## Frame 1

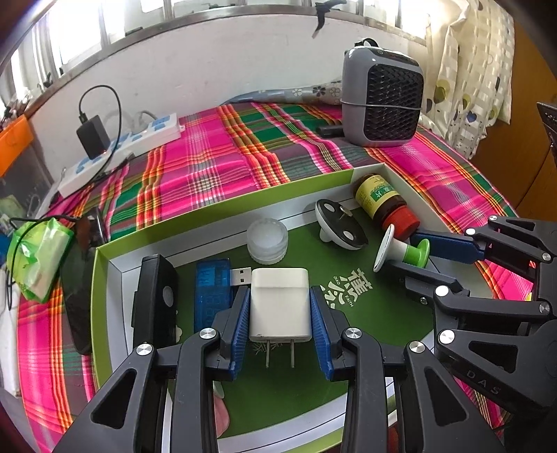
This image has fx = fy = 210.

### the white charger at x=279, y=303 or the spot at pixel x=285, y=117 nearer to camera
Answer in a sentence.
The white charger at x=279, y=303 is closest.

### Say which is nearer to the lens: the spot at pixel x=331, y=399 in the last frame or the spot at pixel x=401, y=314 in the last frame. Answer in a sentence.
The spot at pixel x=331, y=399 in the last frame is nearer.

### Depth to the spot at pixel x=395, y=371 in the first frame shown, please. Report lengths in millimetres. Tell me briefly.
Approximately 62mm.

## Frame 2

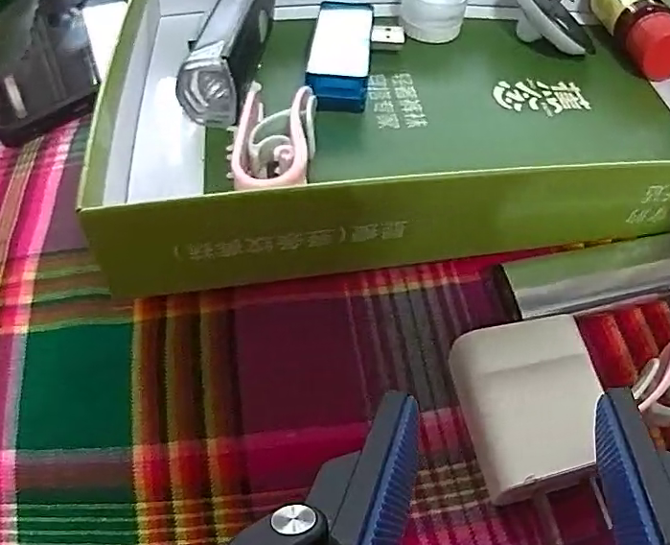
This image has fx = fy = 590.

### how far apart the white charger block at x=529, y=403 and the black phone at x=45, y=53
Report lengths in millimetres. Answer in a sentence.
That's roughly 240mm.

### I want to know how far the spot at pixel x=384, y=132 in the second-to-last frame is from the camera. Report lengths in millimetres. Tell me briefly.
About 216mm.

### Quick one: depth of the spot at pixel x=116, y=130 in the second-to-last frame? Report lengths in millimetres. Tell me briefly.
315mm or so.

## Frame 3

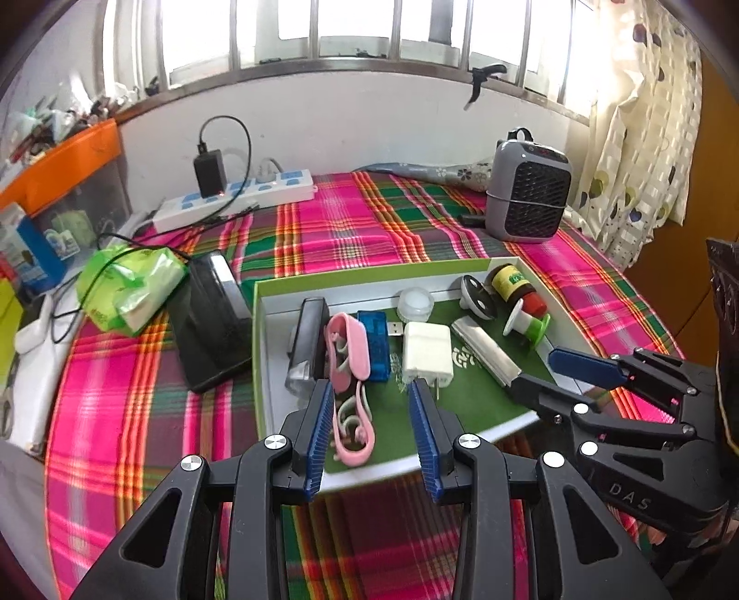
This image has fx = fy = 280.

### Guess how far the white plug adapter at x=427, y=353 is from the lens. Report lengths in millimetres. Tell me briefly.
181mm, roughly.

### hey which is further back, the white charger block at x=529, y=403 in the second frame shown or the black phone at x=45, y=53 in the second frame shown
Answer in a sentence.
The black phone is more distant.

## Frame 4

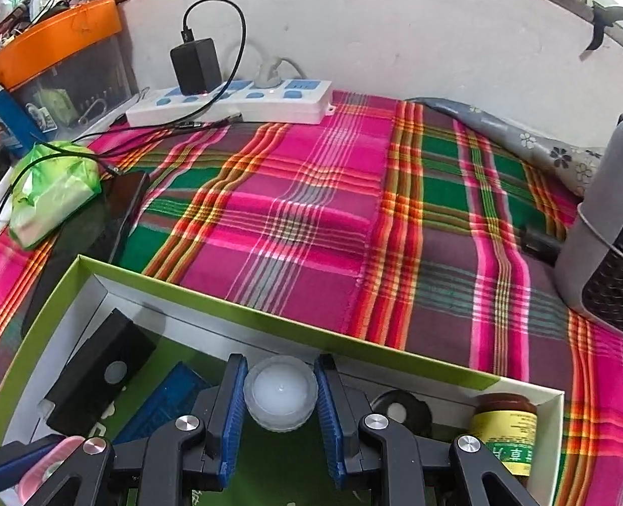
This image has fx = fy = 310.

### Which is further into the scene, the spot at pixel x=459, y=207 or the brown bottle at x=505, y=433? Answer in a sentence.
It would be the spot at pixel x=459, y=207.

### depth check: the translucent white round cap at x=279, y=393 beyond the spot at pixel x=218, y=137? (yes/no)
No

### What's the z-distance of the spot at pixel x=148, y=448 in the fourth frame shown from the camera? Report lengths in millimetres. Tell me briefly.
Around 57mm.

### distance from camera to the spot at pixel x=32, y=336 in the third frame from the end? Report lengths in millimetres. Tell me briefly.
About 161mm.

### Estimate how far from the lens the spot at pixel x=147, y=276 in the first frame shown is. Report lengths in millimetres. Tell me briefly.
108mm.

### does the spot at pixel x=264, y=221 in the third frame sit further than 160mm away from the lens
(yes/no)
Yes

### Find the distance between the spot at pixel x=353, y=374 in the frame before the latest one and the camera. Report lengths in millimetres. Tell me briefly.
167mm, roughly.

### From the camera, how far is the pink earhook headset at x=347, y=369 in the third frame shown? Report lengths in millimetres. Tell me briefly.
Around 168mm.

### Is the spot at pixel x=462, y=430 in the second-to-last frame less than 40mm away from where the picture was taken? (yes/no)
No

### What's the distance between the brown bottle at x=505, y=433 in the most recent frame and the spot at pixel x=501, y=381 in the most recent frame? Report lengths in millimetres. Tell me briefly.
Around 21mm, point to point.

